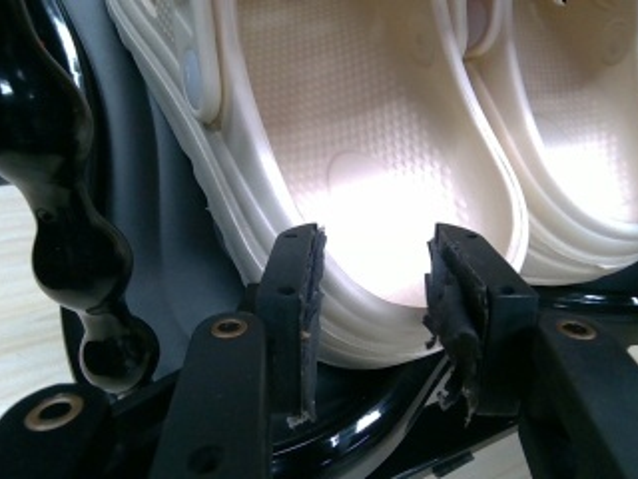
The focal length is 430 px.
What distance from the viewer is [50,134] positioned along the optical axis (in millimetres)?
63

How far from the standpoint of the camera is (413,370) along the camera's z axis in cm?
14.5

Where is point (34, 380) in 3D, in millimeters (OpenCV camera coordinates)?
(-162, 81, 253)

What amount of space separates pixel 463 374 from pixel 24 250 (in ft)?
1.174

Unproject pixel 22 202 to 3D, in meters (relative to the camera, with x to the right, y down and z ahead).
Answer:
(-0.253, -0.032, 0.379)

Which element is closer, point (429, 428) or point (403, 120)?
point (403, 120)

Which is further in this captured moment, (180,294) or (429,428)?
(429,428)

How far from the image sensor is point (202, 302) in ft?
0.504

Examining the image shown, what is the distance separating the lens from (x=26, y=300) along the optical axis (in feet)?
0.978

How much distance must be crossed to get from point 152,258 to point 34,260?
79 mm

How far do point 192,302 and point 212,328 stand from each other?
85 millimetres

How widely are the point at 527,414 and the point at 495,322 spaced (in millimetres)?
17

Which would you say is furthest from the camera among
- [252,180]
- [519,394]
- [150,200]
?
[150,200]

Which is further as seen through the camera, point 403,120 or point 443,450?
point 443,450

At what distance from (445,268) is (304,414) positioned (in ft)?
0.150

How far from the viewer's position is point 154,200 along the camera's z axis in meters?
0.164

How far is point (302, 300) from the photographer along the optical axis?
0.250ft

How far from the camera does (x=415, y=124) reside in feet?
0.571

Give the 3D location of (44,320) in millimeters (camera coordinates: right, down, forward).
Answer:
(-177, 52, 285)

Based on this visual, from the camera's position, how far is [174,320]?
0.484ft

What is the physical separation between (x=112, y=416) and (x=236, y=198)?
0.278ft

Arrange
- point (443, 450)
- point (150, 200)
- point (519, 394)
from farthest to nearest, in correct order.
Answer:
point (443, 450), point (150, 200), point (519, 394)

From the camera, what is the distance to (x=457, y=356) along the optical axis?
7.9cm
